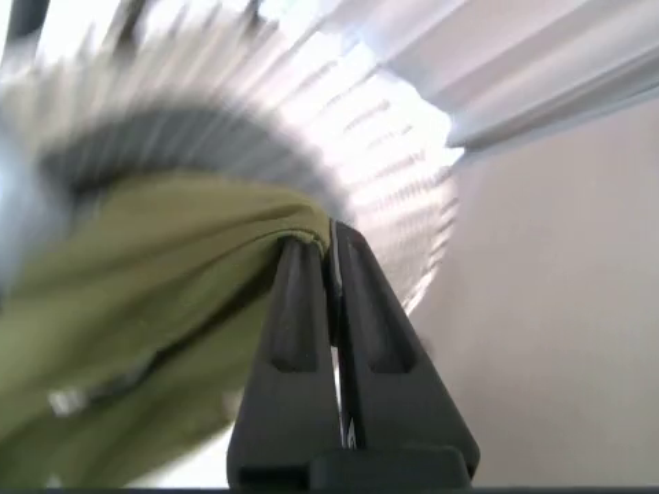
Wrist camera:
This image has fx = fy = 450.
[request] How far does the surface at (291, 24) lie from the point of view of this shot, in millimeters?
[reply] It's 414 millimetres away.
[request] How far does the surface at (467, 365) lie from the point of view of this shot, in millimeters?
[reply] It's 939 millimetres away.
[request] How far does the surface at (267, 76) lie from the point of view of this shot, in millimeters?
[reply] It's 472 millimetres away.
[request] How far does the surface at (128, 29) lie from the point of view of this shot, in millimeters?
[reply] It's 289 millimetres away.
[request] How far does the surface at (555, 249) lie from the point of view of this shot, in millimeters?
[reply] It's 912 millimetres away.
